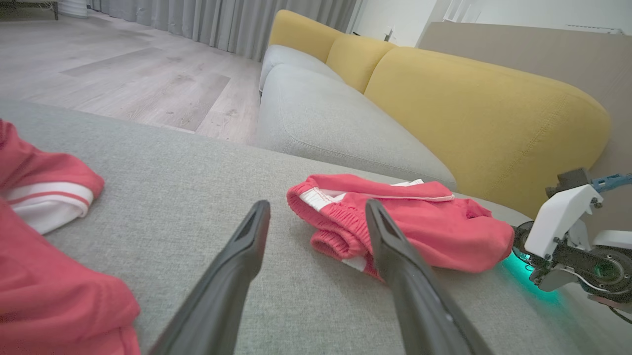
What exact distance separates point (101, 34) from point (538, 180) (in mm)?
2940

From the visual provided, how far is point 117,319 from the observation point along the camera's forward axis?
4.20 inches

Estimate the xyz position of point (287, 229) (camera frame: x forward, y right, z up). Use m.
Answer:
(0.215, -0.026, -0.036)

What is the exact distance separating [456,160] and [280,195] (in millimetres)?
728

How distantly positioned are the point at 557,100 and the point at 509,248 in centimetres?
58.3

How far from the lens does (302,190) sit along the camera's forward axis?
0.198 m

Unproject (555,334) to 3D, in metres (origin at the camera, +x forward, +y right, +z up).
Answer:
(0.220, 0.232, -0.141)

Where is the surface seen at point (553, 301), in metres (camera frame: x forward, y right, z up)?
(0.265, 0.273, -0.130)

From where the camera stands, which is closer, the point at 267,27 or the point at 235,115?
the point at 235,115

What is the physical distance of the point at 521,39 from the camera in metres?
0.970

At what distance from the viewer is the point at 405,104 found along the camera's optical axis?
1.108m

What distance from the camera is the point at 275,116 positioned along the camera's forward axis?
0.666 metres

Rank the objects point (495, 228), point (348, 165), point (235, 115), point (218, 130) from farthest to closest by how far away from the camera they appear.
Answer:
point (235, 115) > point (218, 130) > point (348, 165) > point (495, 228)

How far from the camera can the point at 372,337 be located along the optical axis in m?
0.160

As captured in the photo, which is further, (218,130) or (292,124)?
(218,130)

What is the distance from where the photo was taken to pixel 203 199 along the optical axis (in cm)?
21.2

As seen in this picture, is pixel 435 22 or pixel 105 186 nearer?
pixel 105 186

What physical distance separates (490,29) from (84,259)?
63.21 inches

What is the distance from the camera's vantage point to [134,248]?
15.5 cm

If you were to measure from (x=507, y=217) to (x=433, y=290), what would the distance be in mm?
558

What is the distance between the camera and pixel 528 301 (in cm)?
24.6

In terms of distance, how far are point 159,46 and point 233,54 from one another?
37.28 inches

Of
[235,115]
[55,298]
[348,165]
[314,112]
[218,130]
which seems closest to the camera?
[55,298]
